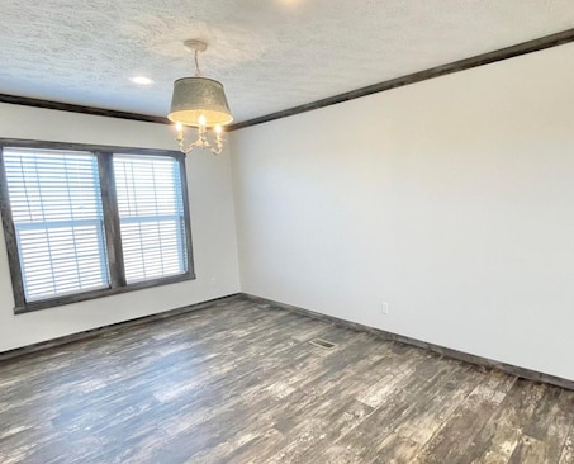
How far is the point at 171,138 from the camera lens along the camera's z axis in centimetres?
497

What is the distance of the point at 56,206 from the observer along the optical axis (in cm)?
412

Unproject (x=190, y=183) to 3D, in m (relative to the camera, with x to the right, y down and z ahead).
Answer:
(-1.31, -0.66, 5.17)

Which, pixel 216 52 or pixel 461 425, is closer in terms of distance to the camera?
pixel 461 425

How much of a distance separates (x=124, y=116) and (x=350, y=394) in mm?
3989

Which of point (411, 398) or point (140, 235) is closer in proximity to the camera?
point (411, 398)

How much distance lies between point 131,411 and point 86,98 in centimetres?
307

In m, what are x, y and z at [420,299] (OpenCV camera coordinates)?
(1.30, 0.66, 3.48)

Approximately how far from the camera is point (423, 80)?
3.26 metres

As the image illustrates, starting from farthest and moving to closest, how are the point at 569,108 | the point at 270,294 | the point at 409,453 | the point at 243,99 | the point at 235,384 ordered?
the point at 270,294, the point at 243,99, the point at 235,384, the point at 569,108, the point at 409,453

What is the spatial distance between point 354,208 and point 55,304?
3.40m

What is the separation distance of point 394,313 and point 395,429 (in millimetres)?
1516

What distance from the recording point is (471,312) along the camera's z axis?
123 inches

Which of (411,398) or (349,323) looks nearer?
(411,398)

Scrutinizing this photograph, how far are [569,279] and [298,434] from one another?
2229mm

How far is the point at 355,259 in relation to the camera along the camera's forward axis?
404 cm

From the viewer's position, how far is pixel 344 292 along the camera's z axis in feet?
13.9

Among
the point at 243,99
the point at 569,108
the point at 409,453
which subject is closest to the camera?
the point at 409,453

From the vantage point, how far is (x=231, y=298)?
561 cm

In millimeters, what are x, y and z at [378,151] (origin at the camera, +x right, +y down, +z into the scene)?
(932, -808, 3694)

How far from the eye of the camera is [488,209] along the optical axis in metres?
2.95

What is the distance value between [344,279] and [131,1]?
10.4 feet

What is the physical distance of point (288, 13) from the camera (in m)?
2.24
